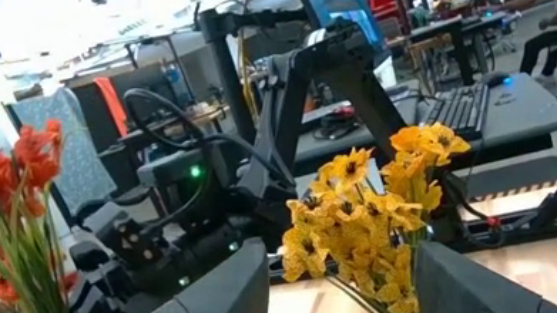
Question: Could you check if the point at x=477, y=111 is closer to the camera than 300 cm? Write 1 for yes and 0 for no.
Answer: 1

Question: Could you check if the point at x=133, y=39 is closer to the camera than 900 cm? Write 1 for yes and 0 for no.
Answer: 1

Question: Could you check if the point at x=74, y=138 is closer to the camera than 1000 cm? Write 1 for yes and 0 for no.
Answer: 1

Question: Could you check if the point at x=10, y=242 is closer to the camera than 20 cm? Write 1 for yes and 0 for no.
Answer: 0

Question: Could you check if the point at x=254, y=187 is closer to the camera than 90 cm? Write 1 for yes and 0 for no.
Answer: 1

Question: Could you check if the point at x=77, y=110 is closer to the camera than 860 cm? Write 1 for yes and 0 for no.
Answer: 1

